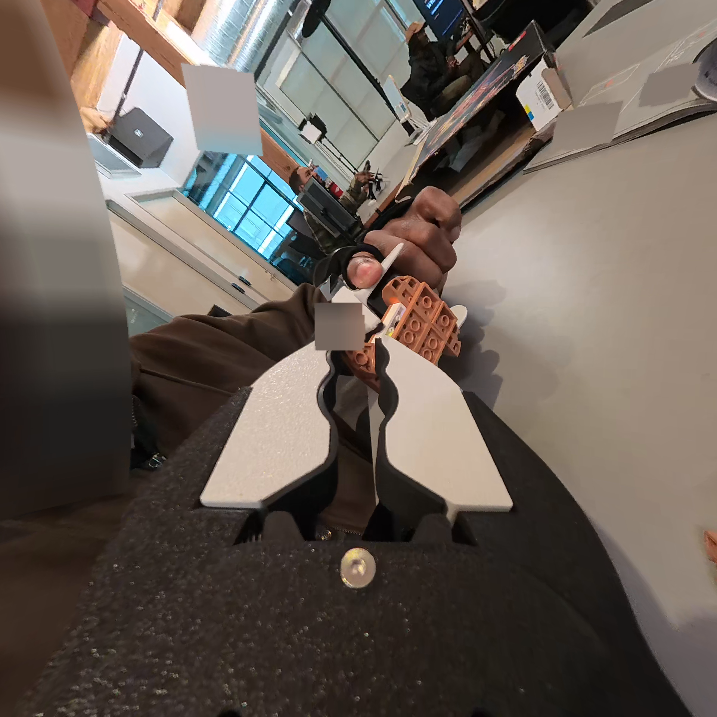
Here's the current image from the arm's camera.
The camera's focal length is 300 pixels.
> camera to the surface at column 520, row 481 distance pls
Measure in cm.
about 6.9 cm
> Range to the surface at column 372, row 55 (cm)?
about 470.8 cm
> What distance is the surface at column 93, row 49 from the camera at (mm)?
about 2491 mm
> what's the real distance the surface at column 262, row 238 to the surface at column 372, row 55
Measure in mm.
about 3306 mm
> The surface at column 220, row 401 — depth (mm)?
about 310 mm
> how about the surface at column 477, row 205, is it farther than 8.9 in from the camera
yes
